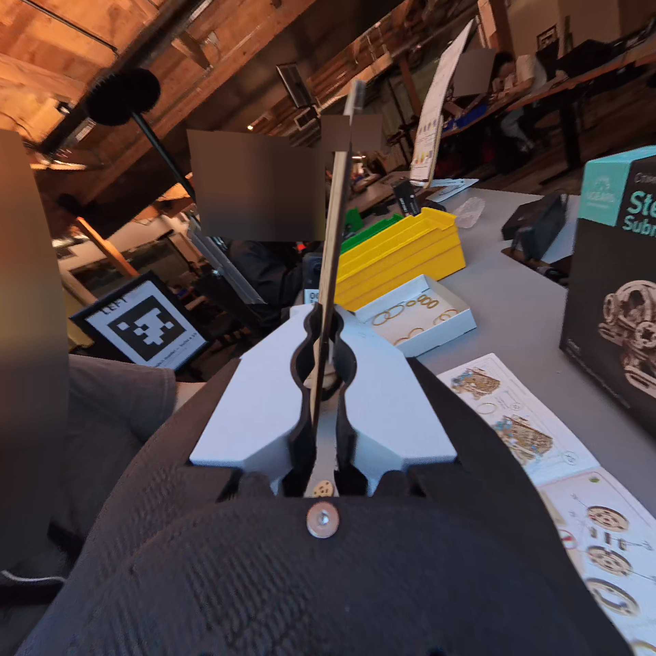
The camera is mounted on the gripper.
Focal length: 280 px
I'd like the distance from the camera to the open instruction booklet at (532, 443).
about 228 mm
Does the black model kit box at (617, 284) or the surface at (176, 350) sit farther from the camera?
the surface at (176, 350)
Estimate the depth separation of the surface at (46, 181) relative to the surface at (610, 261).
about 4387 mm
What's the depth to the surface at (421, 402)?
about 78 mm
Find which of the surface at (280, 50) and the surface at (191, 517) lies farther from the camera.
the surface at (280, 50)
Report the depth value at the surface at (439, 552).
about 46 mm
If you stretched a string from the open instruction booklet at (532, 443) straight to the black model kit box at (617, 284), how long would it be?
about 136 mm
